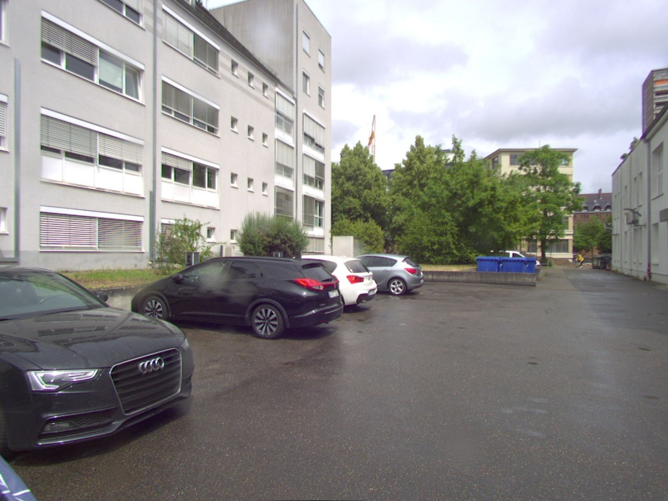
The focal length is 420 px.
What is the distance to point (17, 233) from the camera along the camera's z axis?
1221 cm

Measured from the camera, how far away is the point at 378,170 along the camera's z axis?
47277mm

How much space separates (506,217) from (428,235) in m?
5.41

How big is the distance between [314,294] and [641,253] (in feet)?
95.9

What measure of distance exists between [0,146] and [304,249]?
38.7ft

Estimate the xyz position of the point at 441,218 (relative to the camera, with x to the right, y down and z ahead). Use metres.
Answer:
(7.26, -2.07, 28.36)

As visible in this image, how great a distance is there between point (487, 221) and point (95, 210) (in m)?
22.8

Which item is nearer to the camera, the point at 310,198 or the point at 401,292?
the point at 401,292

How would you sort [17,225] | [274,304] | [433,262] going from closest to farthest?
[274,304]
[17,225]
[433,262]

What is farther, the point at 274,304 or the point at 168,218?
the point at 168,218

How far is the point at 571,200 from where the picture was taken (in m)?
52.6

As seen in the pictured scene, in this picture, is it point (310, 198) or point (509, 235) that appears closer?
point (509, 235)

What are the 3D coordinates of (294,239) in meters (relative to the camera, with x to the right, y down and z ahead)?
(-1.83, -0.50, 18.98)

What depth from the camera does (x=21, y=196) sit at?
1240 cm

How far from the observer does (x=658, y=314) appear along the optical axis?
1096 centimetres

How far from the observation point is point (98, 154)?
15005mm

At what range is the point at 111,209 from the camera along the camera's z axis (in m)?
15.4

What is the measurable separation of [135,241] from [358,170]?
98.2 ft

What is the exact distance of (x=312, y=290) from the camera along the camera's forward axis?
7285 millimetres

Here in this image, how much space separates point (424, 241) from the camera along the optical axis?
27.7 metres

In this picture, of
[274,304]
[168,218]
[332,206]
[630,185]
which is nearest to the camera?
[274,304]

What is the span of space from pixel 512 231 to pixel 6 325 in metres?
27.5

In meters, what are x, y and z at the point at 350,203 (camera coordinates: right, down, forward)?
(1.68, -4.78, 43.49)
